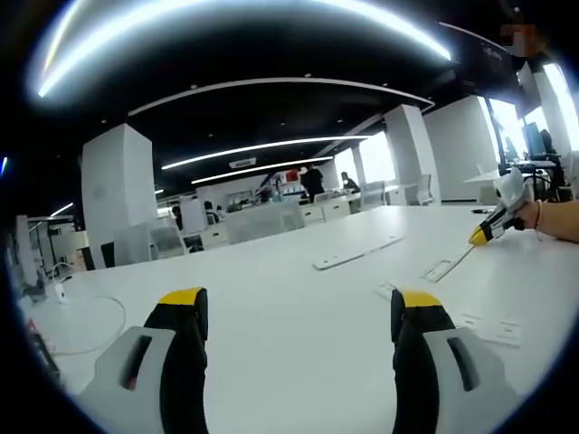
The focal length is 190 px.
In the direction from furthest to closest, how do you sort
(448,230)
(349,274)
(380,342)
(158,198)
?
(158,198)
(448,230)
(349,274)
(380,342)

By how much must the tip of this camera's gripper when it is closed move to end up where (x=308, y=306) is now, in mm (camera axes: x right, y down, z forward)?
(25, 123, 215)

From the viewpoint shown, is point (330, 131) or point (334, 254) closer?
point (334, 254)

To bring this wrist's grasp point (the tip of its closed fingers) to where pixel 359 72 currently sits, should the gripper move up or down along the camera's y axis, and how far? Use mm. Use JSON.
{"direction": "up", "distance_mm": 2628}

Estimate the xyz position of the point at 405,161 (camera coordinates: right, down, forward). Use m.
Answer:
(2.581, -1.295, 3.854)

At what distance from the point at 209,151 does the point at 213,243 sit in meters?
3.04

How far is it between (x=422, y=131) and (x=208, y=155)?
559.9 centimetres

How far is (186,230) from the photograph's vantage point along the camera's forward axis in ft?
9.28

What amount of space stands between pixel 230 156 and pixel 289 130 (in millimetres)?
1892

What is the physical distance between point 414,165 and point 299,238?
3.92 metres

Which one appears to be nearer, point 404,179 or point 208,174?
point 404,179

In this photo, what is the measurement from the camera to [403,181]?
13.332ft

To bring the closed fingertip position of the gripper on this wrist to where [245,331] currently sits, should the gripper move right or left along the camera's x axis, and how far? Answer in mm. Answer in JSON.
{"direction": "left", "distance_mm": 85}

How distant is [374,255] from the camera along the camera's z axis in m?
0.54

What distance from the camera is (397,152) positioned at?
4.05m

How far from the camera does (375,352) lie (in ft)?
0.59

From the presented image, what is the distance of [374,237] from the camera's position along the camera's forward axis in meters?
0.73

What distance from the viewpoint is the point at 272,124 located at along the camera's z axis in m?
4.08

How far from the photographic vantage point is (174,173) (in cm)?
498.8

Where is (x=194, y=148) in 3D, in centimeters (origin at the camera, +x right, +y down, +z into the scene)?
(-257.7, -171.1, 413.8)

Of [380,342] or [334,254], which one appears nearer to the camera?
[380,342]

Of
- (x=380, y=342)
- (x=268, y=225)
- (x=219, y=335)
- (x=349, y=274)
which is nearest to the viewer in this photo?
(x=380, y=342)

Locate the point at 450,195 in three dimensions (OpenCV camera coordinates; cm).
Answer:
(411.6, -54.4, 383.7)

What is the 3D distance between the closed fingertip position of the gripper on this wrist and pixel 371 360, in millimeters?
158

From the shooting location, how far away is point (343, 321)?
26.7cm

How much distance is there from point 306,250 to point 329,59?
3050 millimetres

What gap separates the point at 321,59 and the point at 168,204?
5.69 meters
